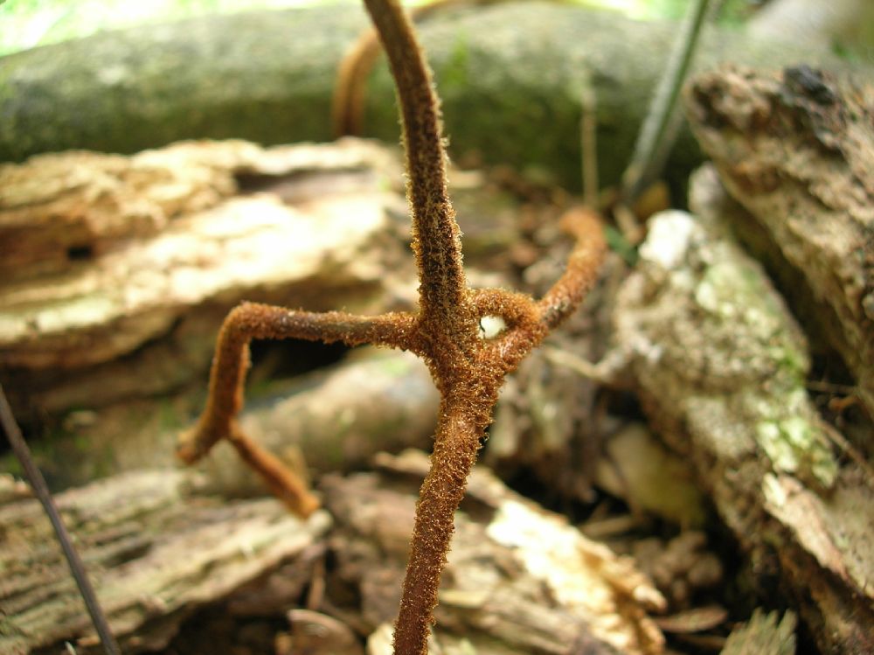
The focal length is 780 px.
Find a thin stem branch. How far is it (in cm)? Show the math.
Position in the image: (276, 329)
Edge pixels: (176, 448), (411, 315)
Span in the image = sqrt((411 - 176)^2 + (448 - 315)^2) = 270 px
Real span ≈ 2.8 cm
Distance = focal length * real span / span in the image = 780 * 2.8 / 270 = 8.1 cm
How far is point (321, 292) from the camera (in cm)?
11.9
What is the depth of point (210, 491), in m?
0.106
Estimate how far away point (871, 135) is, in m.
0.089
